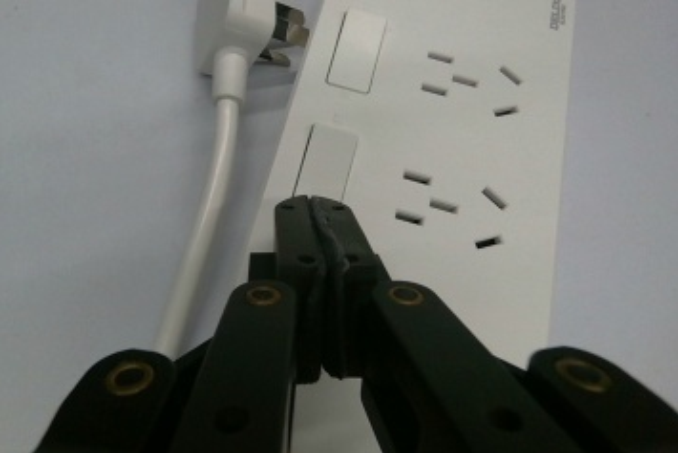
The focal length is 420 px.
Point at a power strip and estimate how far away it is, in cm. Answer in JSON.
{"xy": [423, 138], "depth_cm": 12.5}
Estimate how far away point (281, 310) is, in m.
0.069
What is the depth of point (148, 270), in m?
0.135
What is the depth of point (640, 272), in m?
0.142
